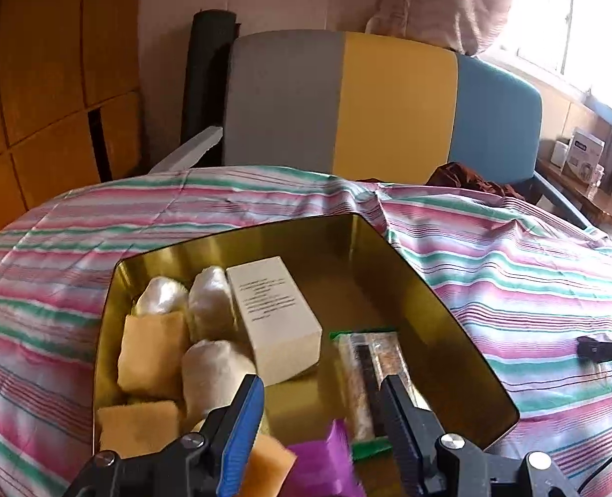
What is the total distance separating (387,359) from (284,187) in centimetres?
35.9

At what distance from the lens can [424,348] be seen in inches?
10.04

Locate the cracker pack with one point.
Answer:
[371, 376]

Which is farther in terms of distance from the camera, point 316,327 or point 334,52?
point 334,52

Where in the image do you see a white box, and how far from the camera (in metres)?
(278, 321), 0.213 metres

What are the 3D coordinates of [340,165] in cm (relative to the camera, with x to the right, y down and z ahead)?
(10.9, -27.2, 97.4)

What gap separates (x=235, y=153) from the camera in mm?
1002

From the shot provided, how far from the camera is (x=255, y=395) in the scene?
0.095 metres

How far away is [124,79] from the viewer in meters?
0.979

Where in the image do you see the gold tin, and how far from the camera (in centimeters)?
[459, 331], 21.2 centimeters

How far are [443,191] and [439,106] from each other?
0.508 m

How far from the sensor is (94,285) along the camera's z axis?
0.320 m

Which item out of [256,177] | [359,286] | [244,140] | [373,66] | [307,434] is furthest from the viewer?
[244,140]

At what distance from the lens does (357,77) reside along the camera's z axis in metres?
0.862

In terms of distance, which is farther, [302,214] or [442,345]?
[302,214]

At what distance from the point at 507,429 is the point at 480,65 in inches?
43.18

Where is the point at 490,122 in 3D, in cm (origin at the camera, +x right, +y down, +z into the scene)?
(60.7, -45.8, 85.1)

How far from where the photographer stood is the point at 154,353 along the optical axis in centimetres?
21.2

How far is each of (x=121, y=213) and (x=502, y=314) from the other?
1.909ft

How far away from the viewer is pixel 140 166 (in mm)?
1209
